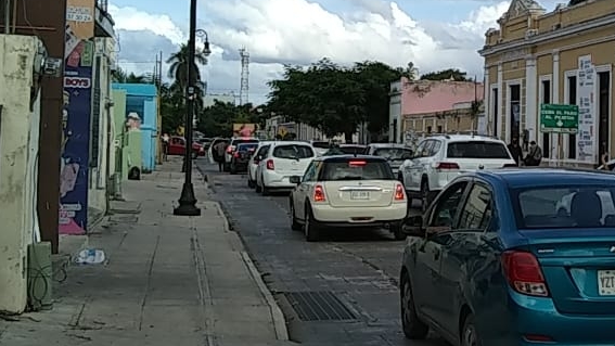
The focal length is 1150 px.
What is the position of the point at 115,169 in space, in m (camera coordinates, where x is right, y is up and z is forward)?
(-5.04, 0.11, 31.40)

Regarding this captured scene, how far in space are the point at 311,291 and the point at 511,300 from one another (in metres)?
6.70

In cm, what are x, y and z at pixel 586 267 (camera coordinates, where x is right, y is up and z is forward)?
(179, -61, 731)

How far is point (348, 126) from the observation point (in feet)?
253

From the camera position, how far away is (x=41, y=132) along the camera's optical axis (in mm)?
14646

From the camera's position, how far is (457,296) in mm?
8320

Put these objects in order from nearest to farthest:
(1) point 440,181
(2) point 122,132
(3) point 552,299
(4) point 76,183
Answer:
(3) point 552,299
(4) point 76,183
(1) point 440,181
(2) point 122,132

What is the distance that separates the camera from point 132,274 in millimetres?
14462

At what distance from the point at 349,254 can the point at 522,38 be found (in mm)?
26885

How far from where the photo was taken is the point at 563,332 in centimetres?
724

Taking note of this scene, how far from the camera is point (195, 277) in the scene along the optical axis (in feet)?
47.4

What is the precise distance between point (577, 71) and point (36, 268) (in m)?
29.9

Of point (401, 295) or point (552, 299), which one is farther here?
point (401, 295)

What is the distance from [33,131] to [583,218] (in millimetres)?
5454

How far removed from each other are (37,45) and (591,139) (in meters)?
28.6

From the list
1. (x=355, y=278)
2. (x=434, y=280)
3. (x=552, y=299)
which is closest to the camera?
(x=552, y=299)

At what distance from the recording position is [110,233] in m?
20.2

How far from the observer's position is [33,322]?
1043 cm

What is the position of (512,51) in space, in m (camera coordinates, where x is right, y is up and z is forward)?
(8.06, 4.78, 44.69)

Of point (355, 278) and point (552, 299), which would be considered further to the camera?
point (355, 278)

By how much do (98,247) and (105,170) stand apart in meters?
8.53

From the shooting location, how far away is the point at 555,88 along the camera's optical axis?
40055 mm

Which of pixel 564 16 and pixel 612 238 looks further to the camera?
pixel 564 16
